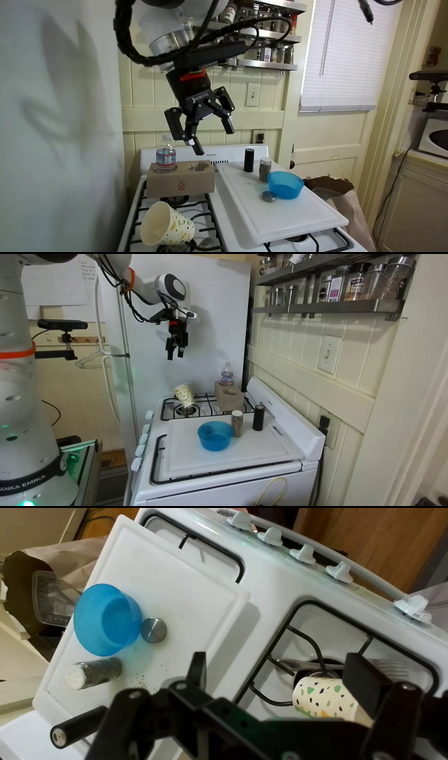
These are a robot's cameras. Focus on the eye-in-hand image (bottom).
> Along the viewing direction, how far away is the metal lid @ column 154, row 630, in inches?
17.2 in
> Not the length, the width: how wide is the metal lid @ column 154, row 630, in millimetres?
45 mm
